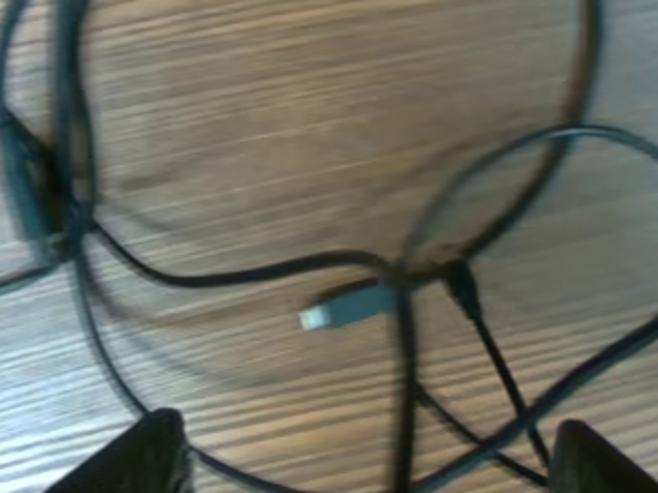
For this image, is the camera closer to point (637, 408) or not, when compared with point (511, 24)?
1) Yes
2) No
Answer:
2)
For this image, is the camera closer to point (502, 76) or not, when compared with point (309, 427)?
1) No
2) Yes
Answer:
2)
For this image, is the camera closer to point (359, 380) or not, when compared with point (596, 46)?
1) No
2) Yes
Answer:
1)
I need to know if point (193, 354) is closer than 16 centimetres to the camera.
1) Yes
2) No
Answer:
2)
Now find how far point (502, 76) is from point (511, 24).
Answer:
1.6 centimetres
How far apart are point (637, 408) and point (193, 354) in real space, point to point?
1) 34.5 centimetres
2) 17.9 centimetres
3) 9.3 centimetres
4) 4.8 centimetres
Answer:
2)
